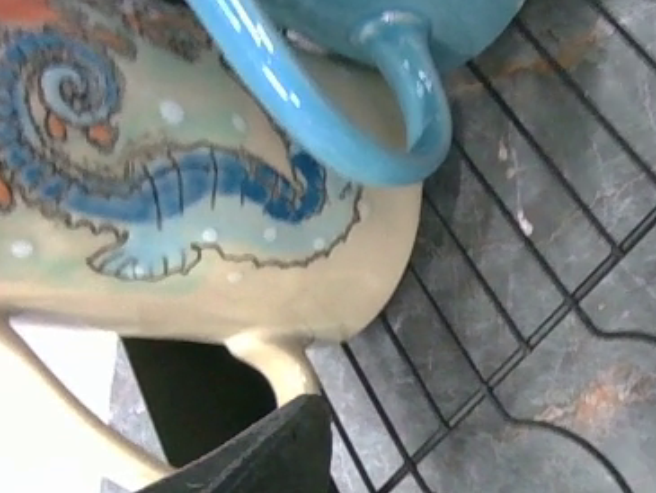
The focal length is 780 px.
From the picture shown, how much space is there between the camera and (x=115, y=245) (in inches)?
7.13

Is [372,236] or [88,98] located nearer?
[88,98]

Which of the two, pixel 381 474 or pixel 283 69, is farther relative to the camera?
pixel 381 474

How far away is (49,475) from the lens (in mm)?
462

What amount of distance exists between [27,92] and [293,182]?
0.194 ft

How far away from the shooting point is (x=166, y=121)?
182 mm

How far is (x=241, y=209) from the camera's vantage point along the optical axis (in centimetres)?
19.3

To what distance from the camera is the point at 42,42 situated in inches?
6.78

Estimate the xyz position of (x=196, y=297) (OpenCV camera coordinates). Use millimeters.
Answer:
(-30, 13, 199)

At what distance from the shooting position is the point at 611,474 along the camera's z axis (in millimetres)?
196

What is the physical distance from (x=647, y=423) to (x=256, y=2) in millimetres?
137

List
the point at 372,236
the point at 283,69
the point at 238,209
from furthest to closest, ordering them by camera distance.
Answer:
the point at 372,236, the point at 238,209, the point at 283,69

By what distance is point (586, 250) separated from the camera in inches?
8.25

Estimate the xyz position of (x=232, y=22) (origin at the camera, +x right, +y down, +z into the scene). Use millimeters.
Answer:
(-18, -45, 169)

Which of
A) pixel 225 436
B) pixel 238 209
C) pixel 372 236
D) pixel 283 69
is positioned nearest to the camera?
pixel 283 69

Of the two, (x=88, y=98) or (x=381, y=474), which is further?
(x=381, y=474)

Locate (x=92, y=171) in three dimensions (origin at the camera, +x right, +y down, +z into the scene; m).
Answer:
(-0.046, -0.014, 0.174)

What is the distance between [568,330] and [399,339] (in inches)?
2.63

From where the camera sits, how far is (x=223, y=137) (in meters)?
0.19

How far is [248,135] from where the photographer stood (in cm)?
19.2

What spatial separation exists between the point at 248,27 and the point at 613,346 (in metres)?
0.12

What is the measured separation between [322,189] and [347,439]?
0.11 meters

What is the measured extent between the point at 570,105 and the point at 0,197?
14.3 centimetres
